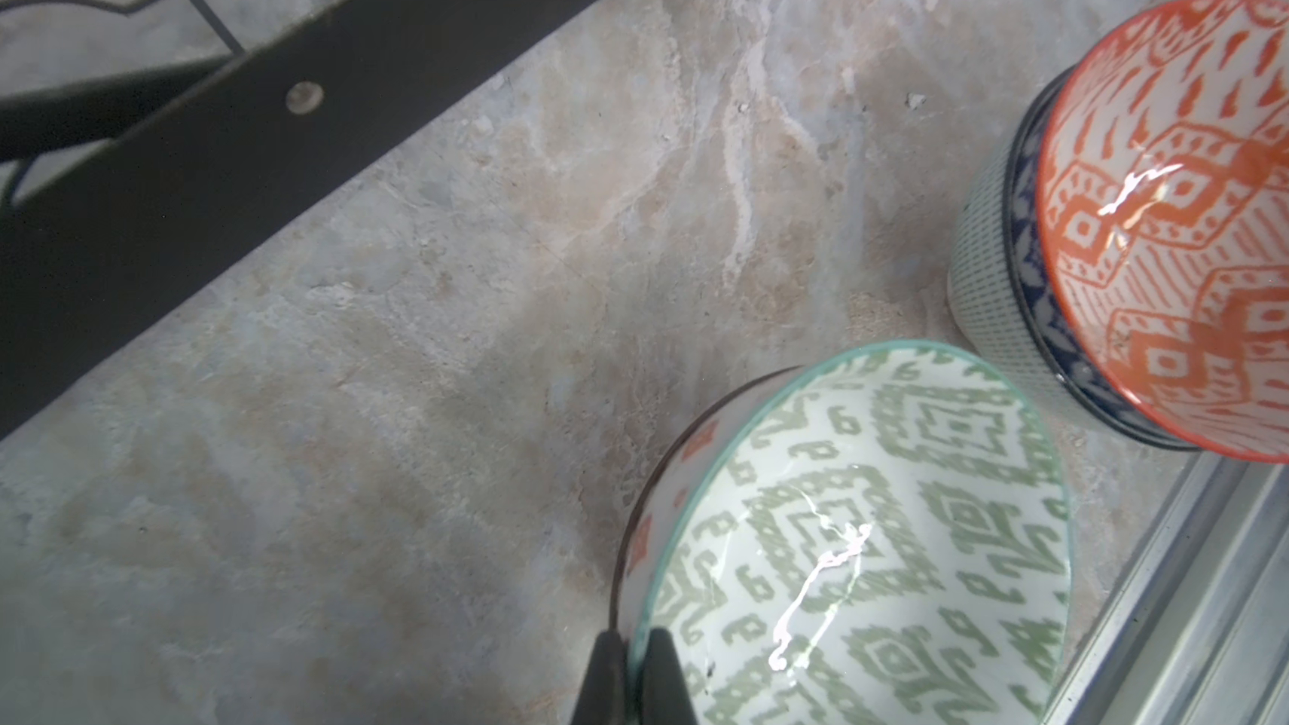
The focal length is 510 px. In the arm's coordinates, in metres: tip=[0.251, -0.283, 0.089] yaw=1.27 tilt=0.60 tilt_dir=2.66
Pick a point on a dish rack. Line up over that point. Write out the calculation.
Dish rack: pixel (153, 163)
Going straight down, the gripper lands at: (596, 556)
Error right in the image ≈ -0.094 m
Error up in the image ≈ 0.089 m
Image right, in the arm's axes = (cos(yaw), sin(yaw)) = (cos(1.27), sin(1.27)) = (0.296, 0.955)
Image up, in the arm's axes = (-sin(yaw), cos(yaw)) = (-0.955, 0.296)
Move = error right × image right + error up × image up = -0.094 × (0.296, 0.955) + 0.089 × (-0.955, 0.296) = (-0.113, -0.063) m
Target = tip + move = (0.251, -0.283) + (-0.113, -0.063) = (0.138, -0.346) m
Length of the move = √((-0.113)² + (-0.063)²) = 0.129 m
Lined up to begin with (within 0.02 m)? 0.129 ≥ 0.02, so no
